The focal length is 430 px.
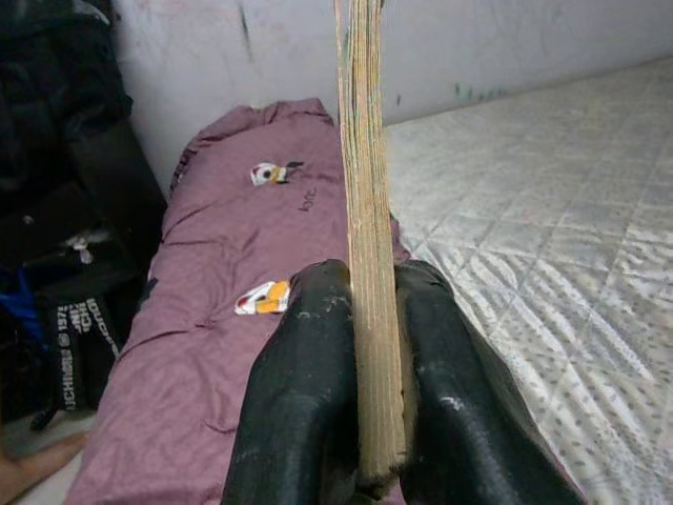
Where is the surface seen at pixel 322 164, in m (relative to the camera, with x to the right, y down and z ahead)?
(-0.044, -0.214, 1.046)

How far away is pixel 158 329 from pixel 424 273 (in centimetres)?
67.6

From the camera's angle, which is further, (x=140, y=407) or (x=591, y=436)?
(x=140, y=407)

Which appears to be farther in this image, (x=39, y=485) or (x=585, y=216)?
(x=39, y=485)

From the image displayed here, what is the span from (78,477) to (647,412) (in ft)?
2.026

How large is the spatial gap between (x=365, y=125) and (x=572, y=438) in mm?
455

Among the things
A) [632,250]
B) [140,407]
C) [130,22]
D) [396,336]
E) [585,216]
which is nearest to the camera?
[396,336]

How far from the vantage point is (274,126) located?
1.183 meters

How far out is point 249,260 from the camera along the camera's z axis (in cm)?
78.0

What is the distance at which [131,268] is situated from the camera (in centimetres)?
106.1

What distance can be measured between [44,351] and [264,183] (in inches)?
29.62

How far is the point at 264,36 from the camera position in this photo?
1.172 m

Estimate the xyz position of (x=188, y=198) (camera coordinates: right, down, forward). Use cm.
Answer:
(-36.1, -12.8, 101.4)

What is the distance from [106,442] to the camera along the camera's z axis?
0.509m

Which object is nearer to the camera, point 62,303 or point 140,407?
point 140,407

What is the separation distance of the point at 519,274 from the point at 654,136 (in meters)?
0.569

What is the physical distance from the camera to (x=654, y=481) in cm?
37.8

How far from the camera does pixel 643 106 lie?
106.2 centimetres

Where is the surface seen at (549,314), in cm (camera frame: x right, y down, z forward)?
(27.5, 8.2, 56.0)

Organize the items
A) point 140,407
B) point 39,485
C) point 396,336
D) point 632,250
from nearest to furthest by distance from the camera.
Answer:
1. point 396,336
2. point 140,407
3. point 632,250
4. point 39,485

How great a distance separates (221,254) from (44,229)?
0.495 meters

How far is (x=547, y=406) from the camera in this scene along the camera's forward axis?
1.494ft

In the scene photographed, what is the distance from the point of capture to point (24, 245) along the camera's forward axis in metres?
0.999
